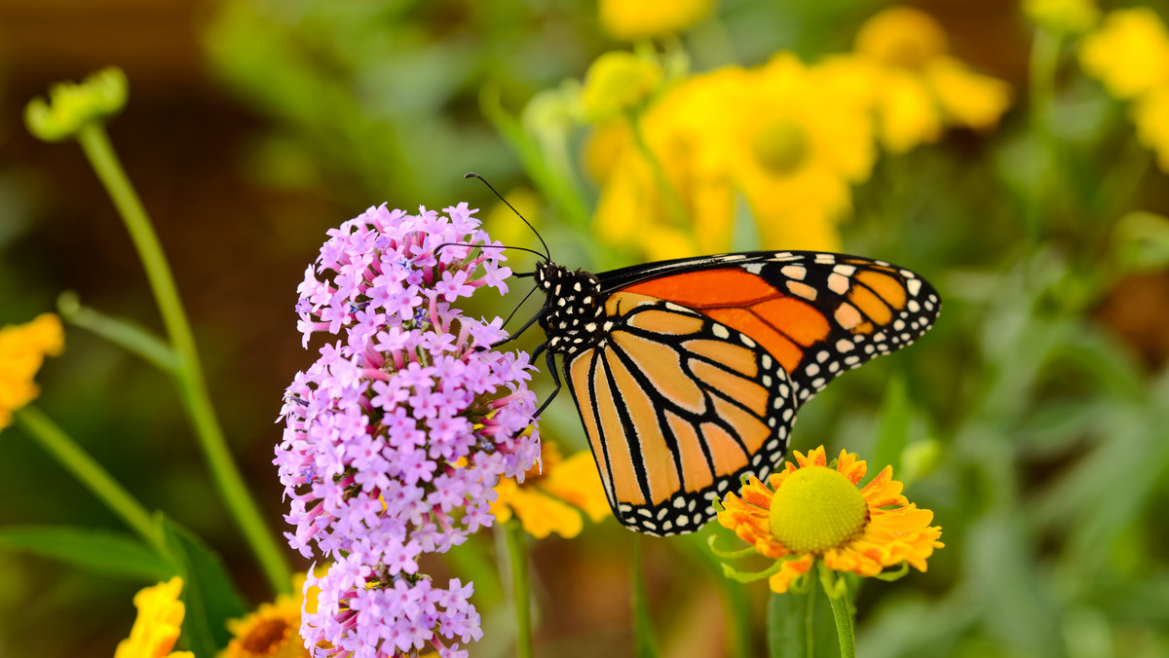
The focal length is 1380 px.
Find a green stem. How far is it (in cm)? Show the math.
Position in the image: (186, 356)
Endpoints: (94, 122), (281, 592)
Apparent size = sqrt((281 - 94)**2 + (592 - 122)**2) = 506 px
Real size ~ 8.4 cm
Distance from the camera = focal length * real size / apparent size = 1380 * 8.4 / 506 = 22.9 cm
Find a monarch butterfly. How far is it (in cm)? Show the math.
Position in the image: (713, 364)
Endpoints: (538, 413), (927, 283)
Apparent size = sqrt((927 - 538)**2 + (413 - 283)**2) = 410 px
Real size ~ 6.7 cm
Distance from the camera = focal length * real size / apparent size = 1380 * 6.7 / 410 = 22.6 cm
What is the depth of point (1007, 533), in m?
0.278
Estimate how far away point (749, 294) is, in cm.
22.8
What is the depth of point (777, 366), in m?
0.228
